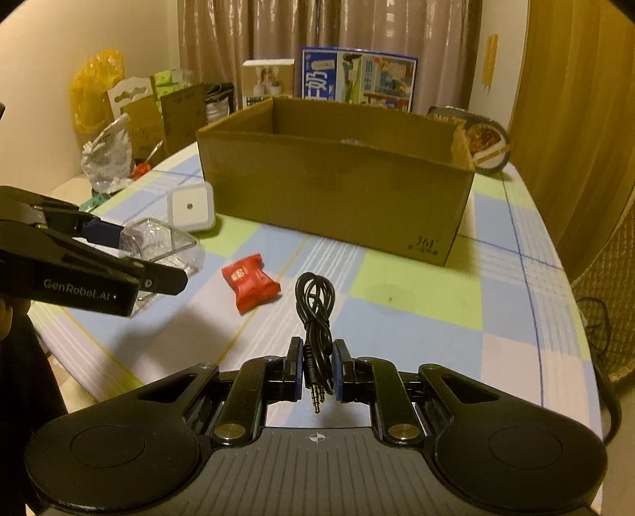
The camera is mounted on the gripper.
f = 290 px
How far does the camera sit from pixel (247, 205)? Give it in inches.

Approx. 14.6 inches

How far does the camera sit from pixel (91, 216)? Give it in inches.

Approx. 6.8 inches

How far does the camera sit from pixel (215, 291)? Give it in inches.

Approx. 11.4 inches

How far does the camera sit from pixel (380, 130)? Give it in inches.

Approx. 17.0 inches

